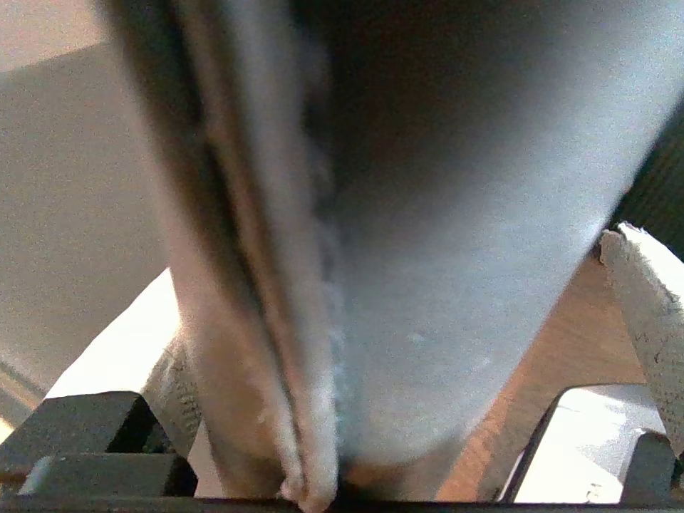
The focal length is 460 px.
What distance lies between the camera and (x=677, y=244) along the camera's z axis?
0.859 metres

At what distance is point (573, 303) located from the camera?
0.978 m

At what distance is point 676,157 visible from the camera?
0.798 metres

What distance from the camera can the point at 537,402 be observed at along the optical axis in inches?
31.72

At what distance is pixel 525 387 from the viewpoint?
33.05 inches
